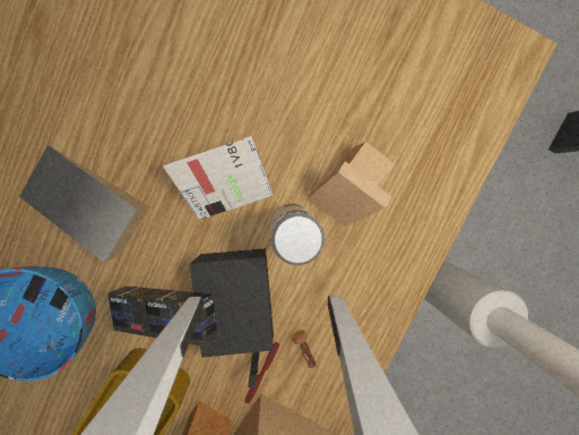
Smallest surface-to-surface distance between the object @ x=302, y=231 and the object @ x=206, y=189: 1.9cm
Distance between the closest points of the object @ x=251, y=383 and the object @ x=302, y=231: 17.2cm
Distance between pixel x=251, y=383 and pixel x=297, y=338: 8.4cm
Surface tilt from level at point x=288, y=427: 90°
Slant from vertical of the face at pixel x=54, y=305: 90°
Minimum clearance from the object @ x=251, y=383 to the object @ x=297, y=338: 5.2cm
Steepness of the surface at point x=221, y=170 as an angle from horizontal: 38°
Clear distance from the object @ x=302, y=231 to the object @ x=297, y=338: 13.6cm
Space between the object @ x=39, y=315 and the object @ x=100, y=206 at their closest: 4.8cm
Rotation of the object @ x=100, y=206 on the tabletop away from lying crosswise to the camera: 33°
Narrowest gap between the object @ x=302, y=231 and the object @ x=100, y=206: 17.1cm
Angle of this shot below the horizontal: 82°
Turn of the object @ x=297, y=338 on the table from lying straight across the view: 67°
